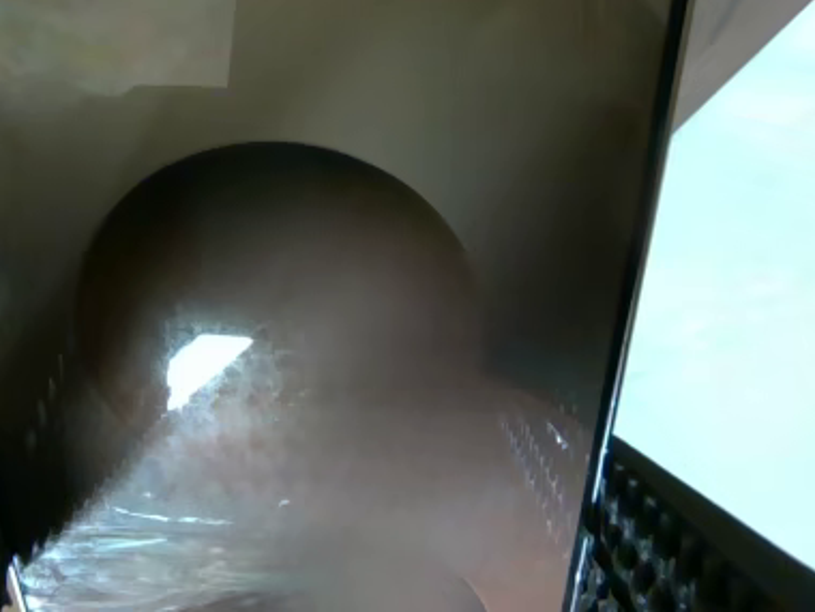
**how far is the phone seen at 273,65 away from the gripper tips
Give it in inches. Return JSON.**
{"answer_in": 2.2}

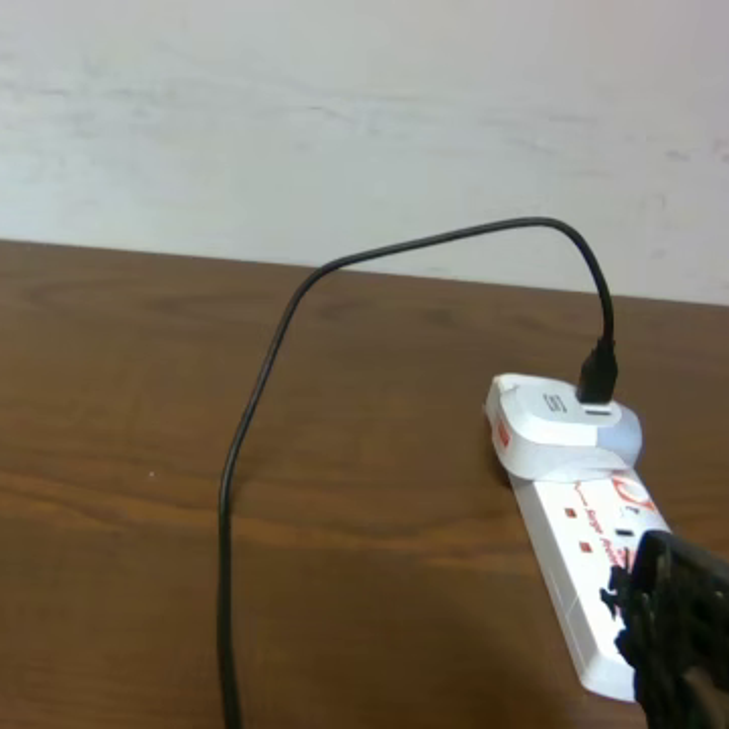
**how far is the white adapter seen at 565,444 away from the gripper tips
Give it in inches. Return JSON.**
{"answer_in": 10.8}

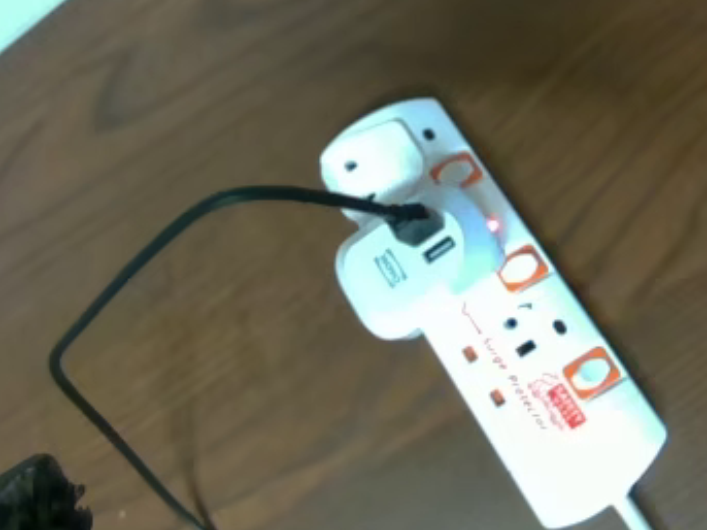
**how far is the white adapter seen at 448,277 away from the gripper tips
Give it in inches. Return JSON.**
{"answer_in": 7.4}

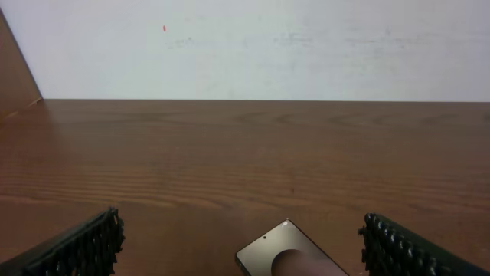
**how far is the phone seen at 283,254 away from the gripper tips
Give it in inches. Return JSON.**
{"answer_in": 7.2}

